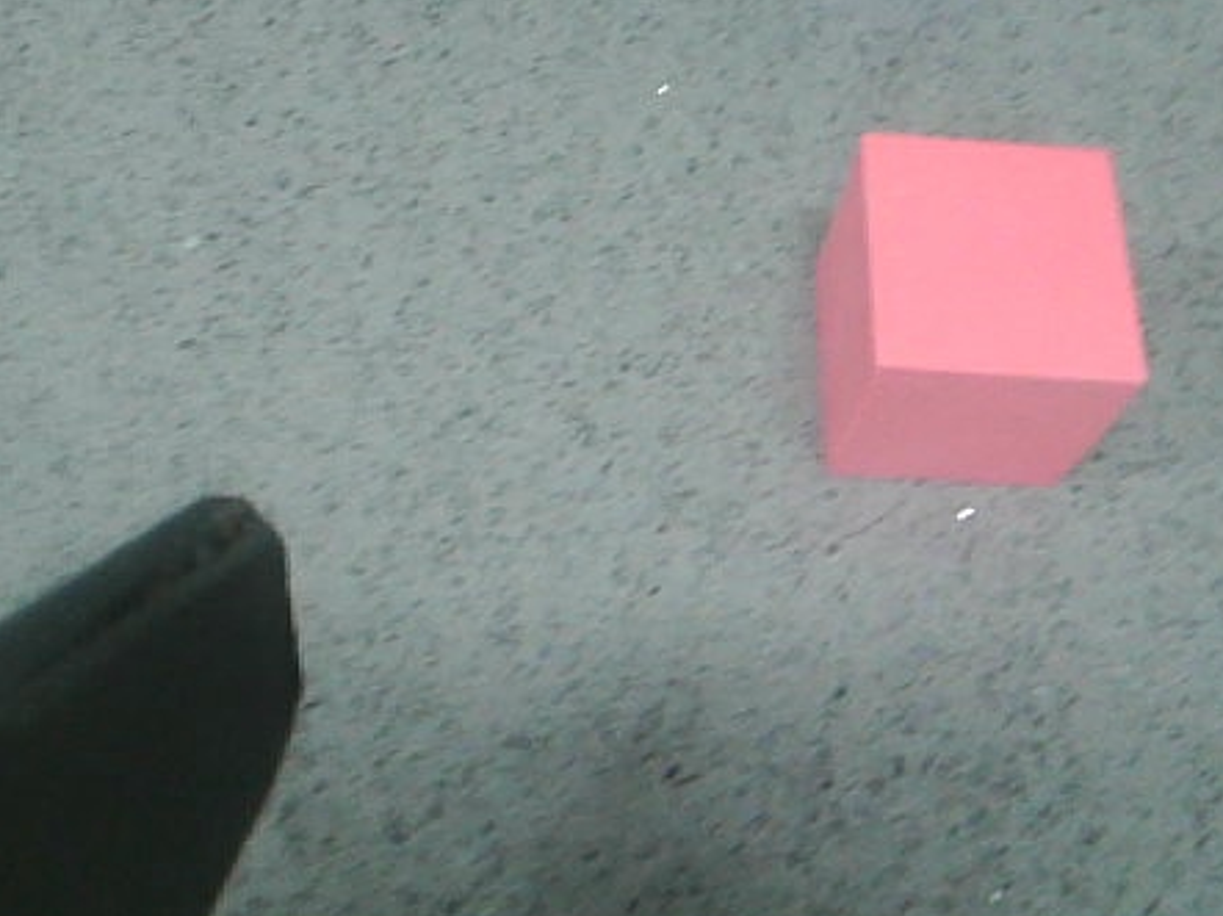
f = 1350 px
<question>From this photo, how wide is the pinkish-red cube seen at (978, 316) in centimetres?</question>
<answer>7.7 cm.</answer>
